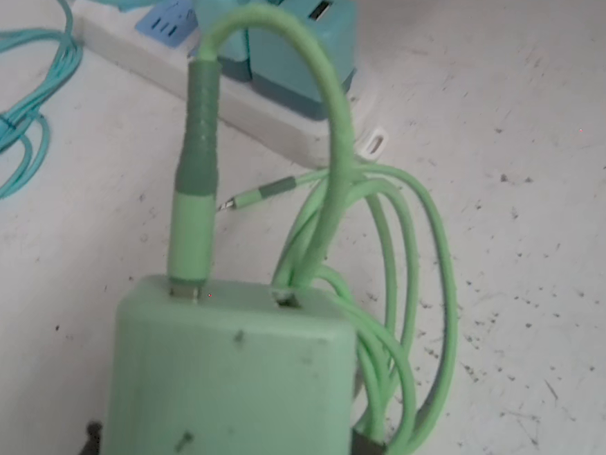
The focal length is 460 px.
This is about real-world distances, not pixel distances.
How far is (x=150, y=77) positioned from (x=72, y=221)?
9.2cm

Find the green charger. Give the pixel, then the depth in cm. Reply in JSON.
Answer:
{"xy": [230, 390], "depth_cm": 7.4}

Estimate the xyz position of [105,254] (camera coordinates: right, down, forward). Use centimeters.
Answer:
(-9.8, 1.2, 21.9)

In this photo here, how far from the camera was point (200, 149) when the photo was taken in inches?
3.05

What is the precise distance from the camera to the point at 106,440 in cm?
7.3

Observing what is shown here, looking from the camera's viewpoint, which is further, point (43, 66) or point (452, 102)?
point (43, 66)

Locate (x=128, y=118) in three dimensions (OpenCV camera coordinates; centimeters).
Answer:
(-10.2, -6.0, 25.4)

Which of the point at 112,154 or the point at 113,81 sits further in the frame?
the point at 113,81

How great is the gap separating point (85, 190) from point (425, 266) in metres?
0.17

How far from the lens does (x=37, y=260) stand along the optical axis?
21.8 cm

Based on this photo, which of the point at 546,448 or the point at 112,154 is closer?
the point at 546,448

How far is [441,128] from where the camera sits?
245 millimetres

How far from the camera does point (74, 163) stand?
9.52 inches

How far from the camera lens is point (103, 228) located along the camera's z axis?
225mm

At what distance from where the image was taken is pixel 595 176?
0.23m

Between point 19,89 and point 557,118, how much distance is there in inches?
11.90

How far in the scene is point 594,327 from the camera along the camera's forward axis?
205 mm

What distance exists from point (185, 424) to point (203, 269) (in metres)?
0.02
